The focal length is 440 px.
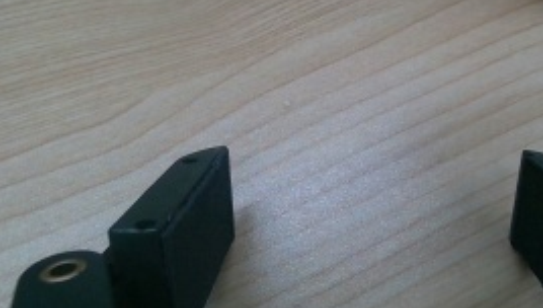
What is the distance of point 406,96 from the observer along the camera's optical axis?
0.121 m

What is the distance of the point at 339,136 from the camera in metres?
0.117

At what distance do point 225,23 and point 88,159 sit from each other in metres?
0.058

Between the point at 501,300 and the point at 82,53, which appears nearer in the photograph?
the point at 501,300

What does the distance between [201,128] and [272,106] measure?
0.020m

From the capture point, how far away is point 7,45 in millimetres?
145

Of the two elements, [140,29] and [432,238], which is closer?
[432,238]

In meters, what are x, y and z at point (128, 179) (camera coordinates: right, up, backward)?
(-0.036, -0.006, -0.117)

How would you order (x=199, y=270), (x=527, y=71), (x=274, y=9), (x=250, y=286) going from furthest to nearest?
1. (x=274, y=9)
2. (x=527, y=71)
3. (x=250, y=286)
4. (x=199, y=270)

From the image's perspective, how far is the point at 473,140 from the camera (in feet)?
0.368

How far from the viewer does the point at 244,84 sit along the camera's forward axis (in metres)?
0.129

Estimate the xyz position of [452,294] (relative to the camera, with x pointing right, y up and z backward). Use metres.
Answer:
(0.041, -0.032, -0.094)

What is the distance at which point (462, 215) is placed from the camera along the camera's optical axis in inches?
4.03

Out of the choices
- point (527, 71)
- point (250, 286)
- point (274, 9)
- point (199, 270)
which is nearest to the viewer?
point (199, 270)

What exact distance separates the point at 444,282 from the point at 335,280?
0.98 inches

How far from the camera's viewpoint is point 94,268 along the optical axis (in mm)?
66

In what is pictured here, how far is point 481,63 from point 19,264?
13.2cm

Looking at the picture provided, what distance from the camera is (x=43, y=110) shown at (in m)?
0.131

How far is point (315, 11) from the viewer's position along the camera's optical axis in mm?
141

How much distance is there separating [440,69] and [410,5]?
0.028 meters

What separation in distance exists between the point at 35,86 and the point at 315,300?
0.101 meters

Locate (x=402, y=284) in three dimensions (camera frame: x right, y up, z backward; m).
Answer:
(0.030, -0.030, -0.096)

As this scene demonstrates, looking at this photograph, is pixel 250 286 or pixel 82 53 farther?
pixel 82 53
